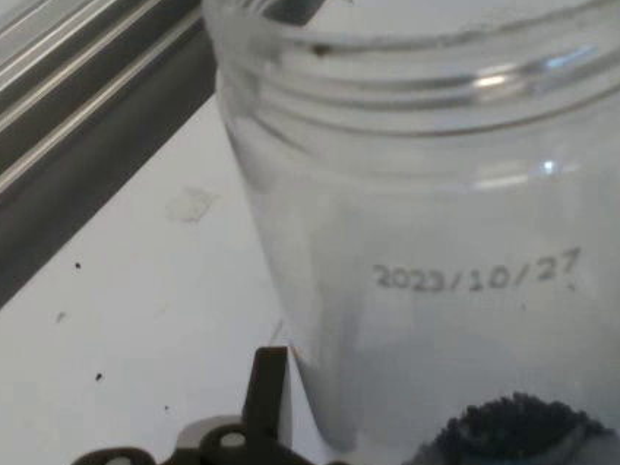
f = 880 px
Along the viewing direction, how far away is the spot at pixel (85, 274)?
Options: 0.170 meters | 0.348 meters | 0.083 meters | 0.712 meters
0.348 meters
What's the spatial distance between the spot at pixel (187, 300) and the spot at pixel (149, 129)?
Options: 0.641 meters | 0.300 meters
0.300 meters
Which one is deeper in the image, the spot at pixel (149, 129) or the spot at pixel (51, 356)?
Options: the spot at pixel (149, 129) | the spot at pixel (51, 356)
the spot at pixel (149, 129)
What's the camera's distance to the spot at pixel (108, 395)?
Options: 0.684 meters | 0.301 meters | 0.199 meters | 0.453 meters
0.301 meters
Distance, the spot at pixel (228, 247) to the spot at pixel (209, 411)?
Options: 0.045 meters | 0.077 meters
0.077 meters
